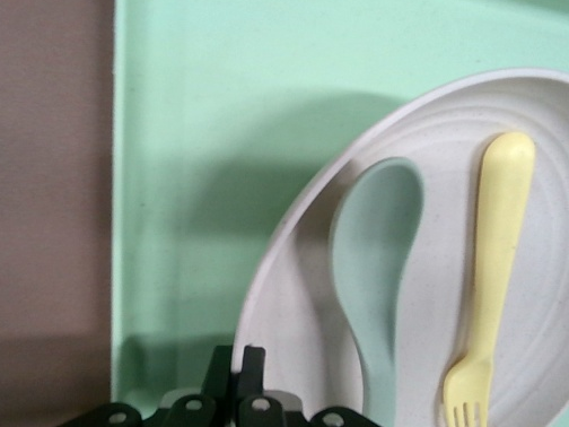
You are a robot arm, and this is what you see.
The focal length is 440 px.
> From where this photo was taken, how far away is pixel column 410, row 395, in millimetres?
205 millimetres
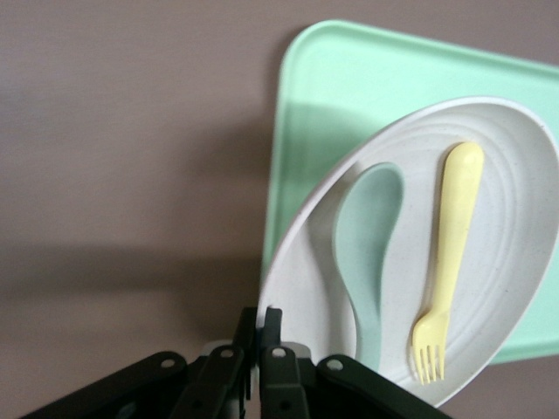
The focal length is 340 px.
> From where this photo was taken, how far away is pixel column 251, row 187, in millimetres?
223 millimetres
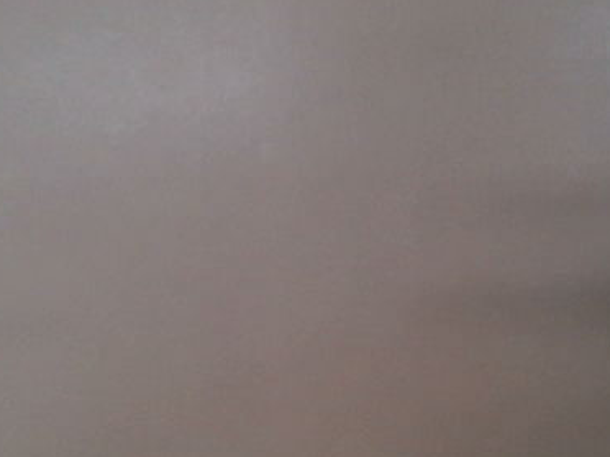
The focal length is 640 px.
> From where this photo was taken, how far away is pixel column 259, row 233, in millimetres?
628 millimetres
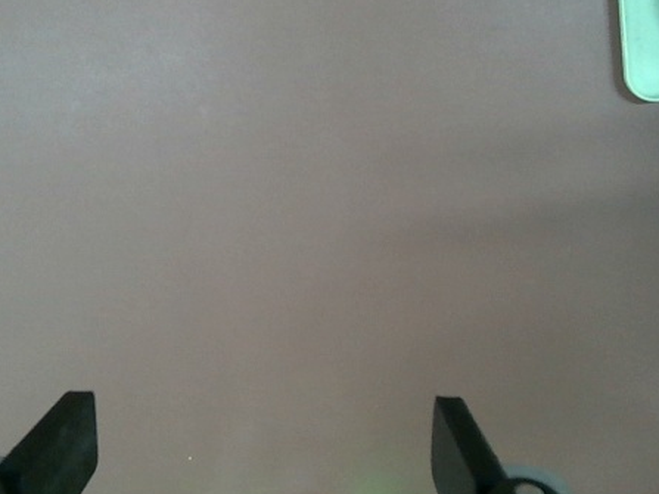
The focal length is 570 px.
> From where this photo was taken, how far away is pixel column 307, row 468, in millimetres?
737 millimetres
